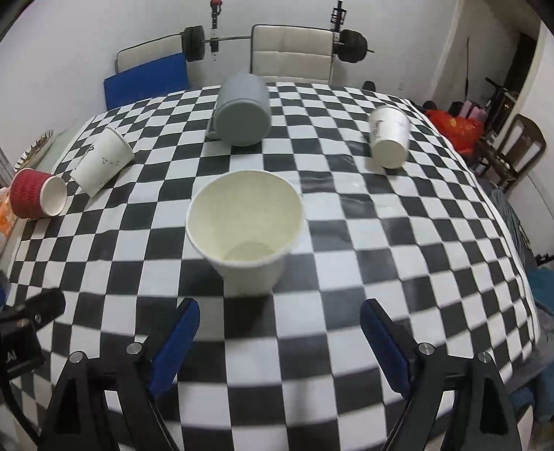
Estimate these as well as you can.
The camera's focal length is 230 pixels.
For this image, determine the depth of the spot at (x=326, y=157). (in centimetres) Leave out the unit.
31.1
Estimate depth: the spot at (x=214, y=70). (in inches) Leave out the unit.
68.0
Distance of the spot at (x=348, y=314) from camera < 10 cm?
No.
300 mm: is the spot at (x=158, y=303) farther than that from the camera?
No.
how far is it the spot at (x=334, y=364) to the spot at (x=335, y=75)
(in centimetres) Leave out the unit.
258.6
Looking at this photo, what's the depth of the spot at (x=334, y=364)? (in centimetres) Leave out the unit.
16.1
